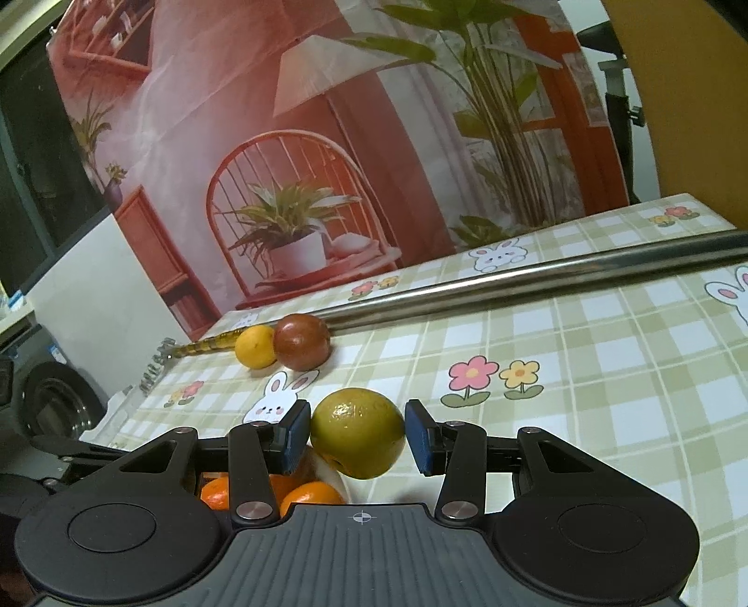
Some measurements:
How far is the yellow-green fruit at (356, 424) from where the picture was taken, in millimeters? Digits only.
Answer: 141
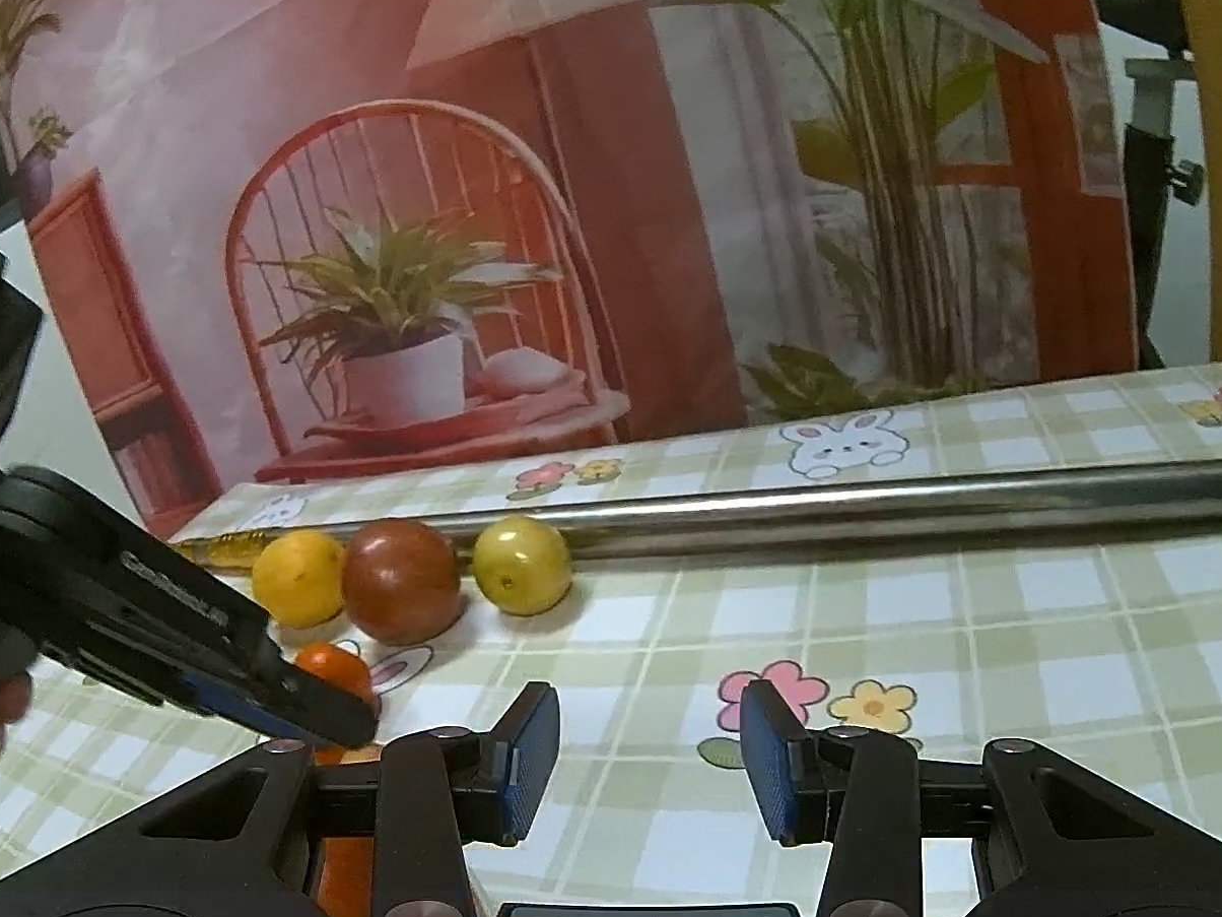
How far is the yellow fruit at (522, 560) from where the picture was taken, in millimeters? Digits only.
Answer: 348
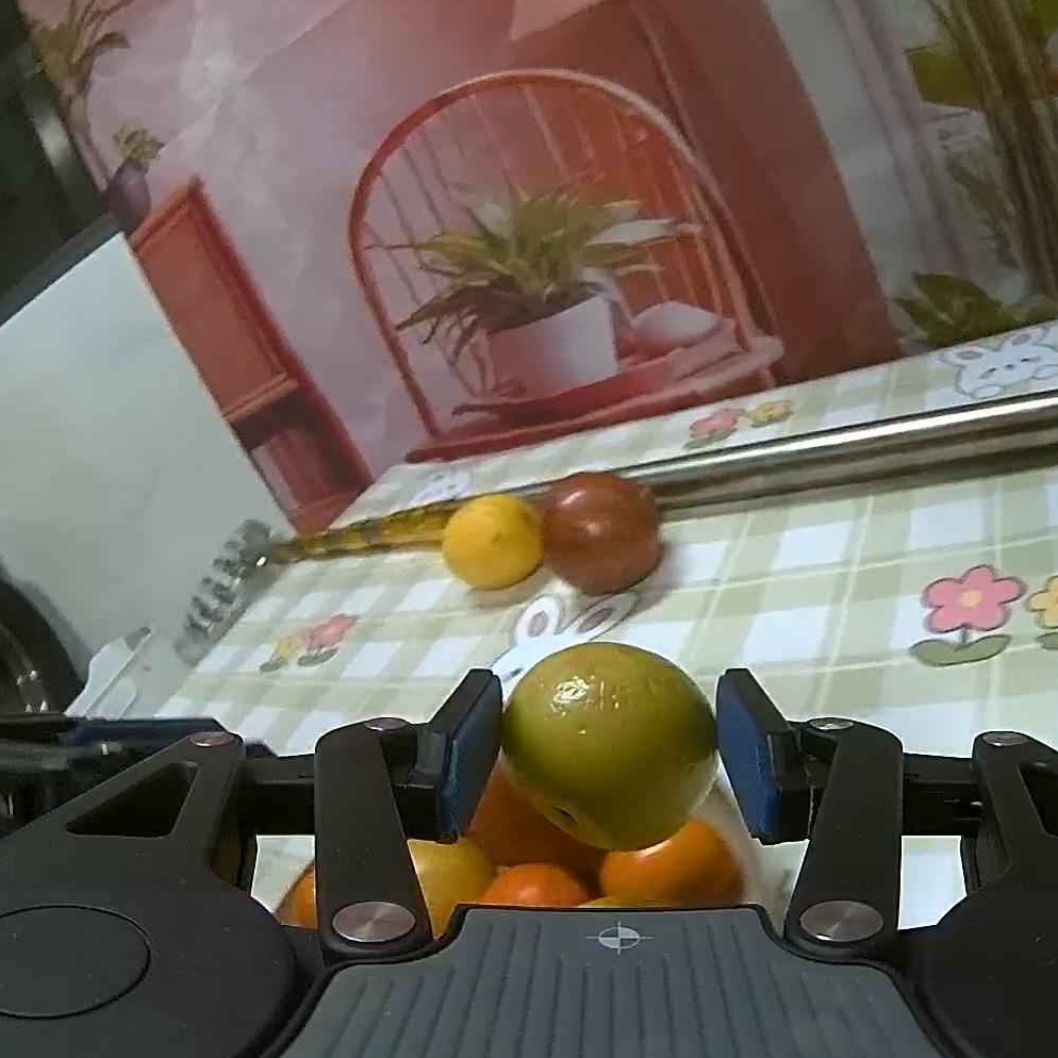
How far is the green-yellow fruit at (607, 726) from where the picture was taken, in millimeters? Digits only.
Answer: 140
